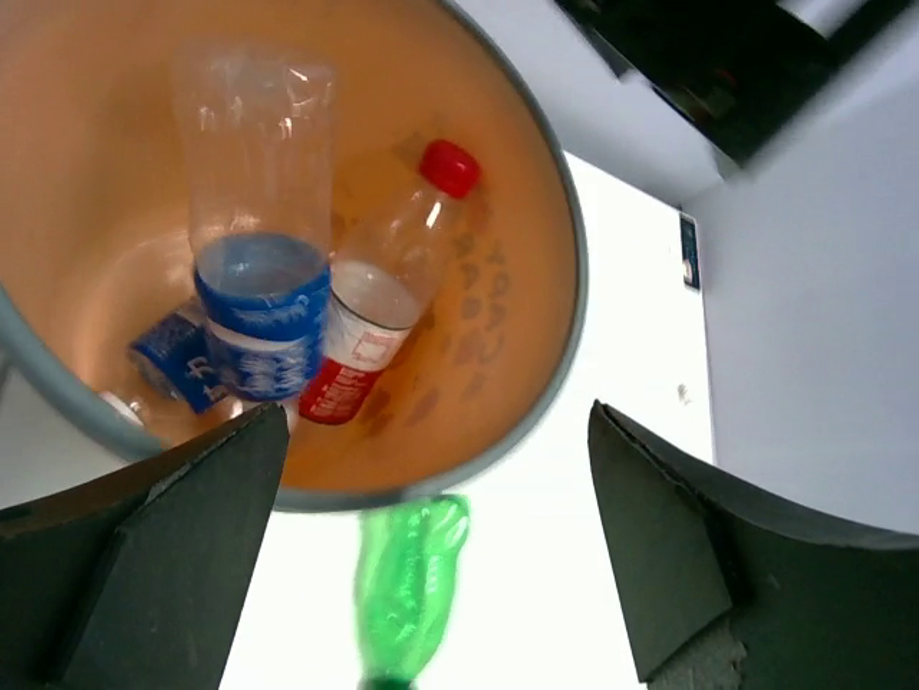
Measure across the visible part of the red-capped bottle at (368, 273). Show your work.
Physical size ≈ 6.5 cm
Endpoints: (336, 252), (423, 310)
Size in pixels = √((423 − 336)² + (310 − 252)²) = 105 px
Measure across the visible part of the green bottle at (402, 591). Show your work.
Physical size ≈ 7.5 cm
Endpoints: (355, 588), (452, 596)
Size in pixels = √((452 − 355)² + (596 − 588)²) = 97 px
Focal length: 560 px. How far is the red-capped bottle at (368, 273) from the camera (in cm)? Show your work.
Distance = focal length × physical size ÷ size in pixels = 560 × 6.5 ÷ 105 = 34.7 cm
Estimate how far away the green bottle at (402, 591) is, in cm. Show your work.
Distance = focal length × physical size ÷ size in pixels = 560 × 7.5 ÷ 97 = 43.3 cm
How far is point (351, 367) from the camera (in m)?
0.345
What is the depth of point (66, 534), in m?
0.068
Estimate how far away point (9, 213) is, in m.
0.237
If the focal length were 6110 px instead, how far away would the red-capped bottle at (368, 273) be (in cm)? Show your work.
Distance = focal length × physical size ÷ size in pixels = 6110 × 6.5 ÷ 105 = 378.2 cm
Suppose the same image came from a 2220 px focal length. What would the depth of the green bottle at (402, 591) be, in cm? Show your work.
Distance = focal length × physical size ÷ size in pixels = 2220 × 7.5 ÷ 97 = 171.6 cm
